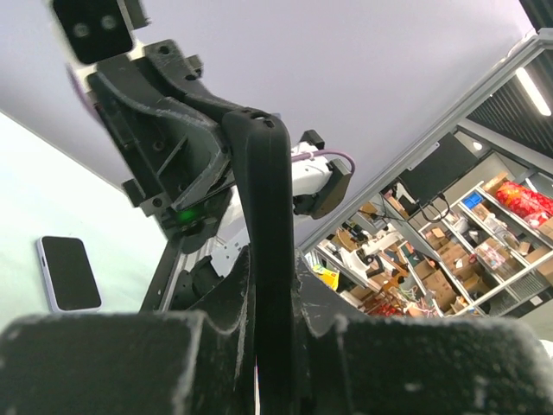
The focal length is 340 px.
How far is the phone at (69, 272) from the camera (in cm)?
53.5
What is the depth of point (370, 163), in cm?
93.1
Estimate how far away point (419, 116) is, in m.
0.874
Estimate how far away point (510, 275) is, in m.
4.058
